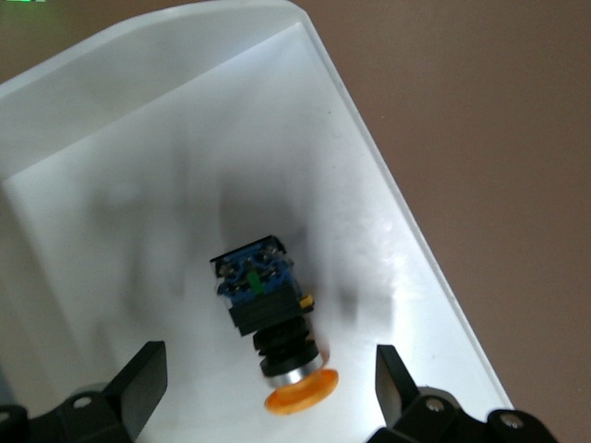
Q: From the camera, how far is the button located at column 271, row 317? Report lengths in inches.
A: 6.6 inches
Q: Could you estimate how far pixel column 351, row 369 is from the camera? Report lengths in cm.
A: 19.5 centimetres
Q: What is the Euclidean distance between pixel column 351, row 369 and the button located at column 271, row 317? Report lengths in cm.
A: 6.1 centimetres
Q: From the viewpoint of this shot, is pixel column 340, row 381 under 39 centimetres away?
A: yes
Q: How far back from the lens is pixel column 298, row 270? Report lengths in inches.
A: 7.8 inches
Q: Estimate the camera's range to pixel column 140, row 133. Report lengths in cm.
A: 20.4 centimetres
